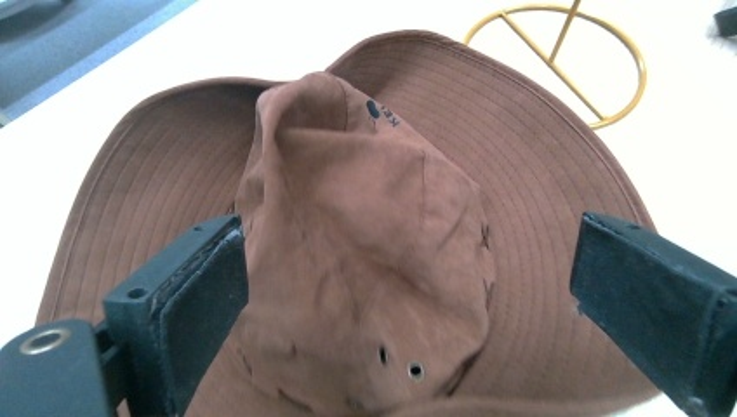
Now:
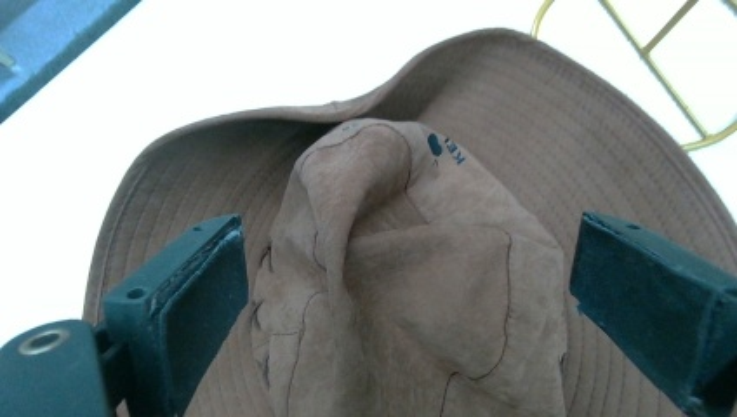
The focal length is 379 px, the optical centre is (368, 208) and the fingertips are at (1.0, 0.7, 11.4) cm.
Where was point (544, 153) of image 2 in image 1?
[470, 129]
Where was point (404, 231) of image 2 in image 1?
[330, 132]
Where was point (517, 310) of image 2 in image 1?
[430, 204]
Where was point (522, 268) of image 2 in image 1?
[435, 177]
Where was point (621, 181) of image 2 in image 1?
[532, 143]
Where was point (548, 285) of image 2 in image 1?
[460, 194]
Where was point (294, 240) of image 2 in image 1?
[252, 176]
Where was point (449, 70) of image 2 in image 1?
[390, 68]
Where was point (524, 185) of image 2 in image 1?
[456, 154]
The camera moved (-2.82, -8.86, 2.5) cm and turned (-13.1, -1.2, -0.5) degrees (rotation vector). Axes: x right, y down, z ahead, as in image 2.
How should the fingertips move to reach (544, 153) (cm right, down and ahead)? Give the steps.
In image 1: (470, 129)
Lens distortion: small
Corrected for the turn = (470, 129) rotated by (13.1, 1.2, 0.5) degrees = (488, 32)
Parallax in y = 32 - 153 = -121 px
Pixels from centre = 32 - 208 = -176 px
Depth = (focal length * move down - pixels from centre * move ahead) / parallax = (379 * (-8.86) - (-176) * 2.5) / (-121) = (-3357.94 - (-440)) / (-121) = -2917.94 / (-121) = 24.1 cm
Right of the camera = (x - centre x) * depth / focal length = (544 - 368) * 24.1 / 379 = 11.2 cm
Down from the camera = (y - centre y) * depth / focal length = (153 - 208) * 24.1 / 379 = -3.5 cm
From the fingertips = (right, down, depth) - fingertips = (11.2, -3.5, 24.1) - (1.0, 0.7, 11.4) = (10.2, -4.2, 12.7) cm
Would the fingertips close on that exact spot? no
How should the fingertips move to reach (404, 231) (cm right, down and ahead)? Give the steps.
In image 1: (330, 132)
Lens distortion: small
Corrected for the turn = (330, 132) rotated by (13.1, 1.2, 0.5) degrees = (337, 36)
Parallax in y = 36 - 231 = -195 px
Pixels from centre = 36 - 208 = -172 px
Depth = (focal length * move down - pixels from centre * move ahead) / parallax = (379 * (-8.86) - (-172) * 2.5) / (-195) = (-3357.94 - (-430)) / (-195) = -2927.94 / (-195) = 15.0 cm
Right of the camera = (x - centre x) * depth / focal length = (404 - 368) * 15.0 / 379 = 1.4 cm
Down from the camera = (y - centre y) * depth / focal length = (231 - 208) * 15.0 / 379 = 0.9 cm
From the fingertips = (right, down, depth) - fingertips = (1.4, 0.9, 15.0) - (1.0, 0.7, 11.4) = (0.4, 0.2, 3.6) cm
Would the fingertips close on that exact spot? no
